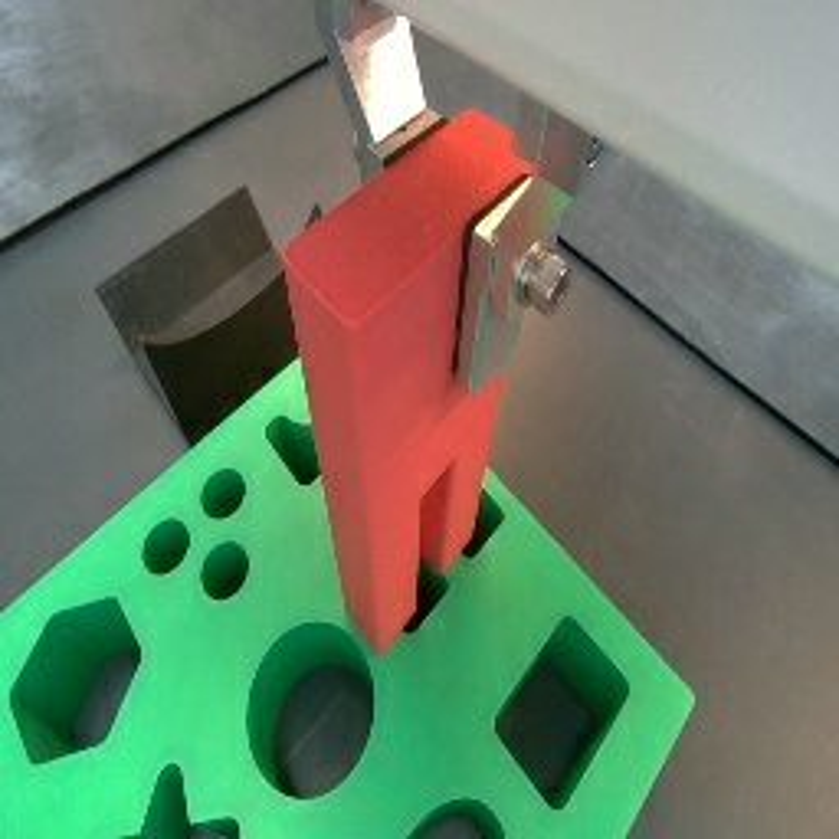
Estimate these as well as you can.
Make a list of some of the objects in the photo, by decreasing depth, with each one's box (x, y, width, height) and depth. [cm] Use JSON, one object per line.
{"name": "black plastic part", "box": [98, 190, 200, 252], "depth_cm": 37.0}
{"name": "green shape sorter board", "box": [0, 364, 692, 475], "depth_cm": 21.7}

